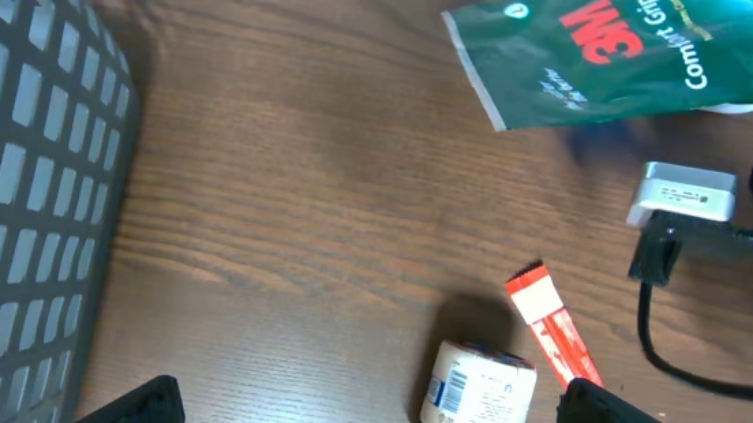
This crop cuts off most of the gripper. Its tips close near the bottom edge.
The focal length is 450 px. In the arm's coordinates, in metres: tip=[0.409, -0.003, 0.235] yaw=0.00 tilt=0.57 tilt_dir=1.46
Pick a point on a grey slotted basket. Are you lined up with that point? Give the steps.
Grey slotted basket: pixel (34, 104)
Going straight down, the gripper lands at: (343, 324)
Error right in the image ~ -0.146 m
Error up in the image ~ 0.109 m
Image right, in the arm's axes = (cos(yaw), sin(yaw)) = (cos(0.00), sin(0.00)) = (1.000, 0.000)
Image up, in the arm's axes = (-sin(yaw), cos(yaw)) = (0.000, 1.000)
Move = error right * image right + error up * image up = -0.146 * (1.000, 0.000) + 0.109 * (0.000, 1.000) = (-0.146, 0.109) m
New position = tip + move = (0.409, -0.003) + (-0.146, 0.109) = (0.263, 0.106) m
Distance to move = sqrt((-0.146)**2 + 0.109**2) = 0.182 m
Lined up (within 0.02 m)? 0.182 >= 0.02, so no
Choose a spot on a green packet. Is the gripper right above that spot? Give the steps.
Green packet: pixel (574, 62)
Going straight down, the gripper lands at: (343, 324)
Error right in the image ~ 0.131 m
Error up in the image ~ 0.158 m
Image right, in the arm's axes = (cos(yaw), sin(yaw)) = (cos(0.00), sin(0.00)) = (1.000, 0.000)
Image up, in the arm's axes = (-sin(yaw), cos(yaw)) = (0.000, 1.000)
Move = error right * image right + error up * image up = 0.131 * (1.000, 0.000) + 0.158 * (0.000, 1.000) = (0.131, 0.158) m
New position = tip + move = (0.409, -0.003) + (0.131, 0.158) = (0.540, 0.155) m
Distance to move = sqrt(0.131**2 + 0.158**2) = 0.205 m
Lined up (within 0.02 m)? 0.205 >= 0.02, so no
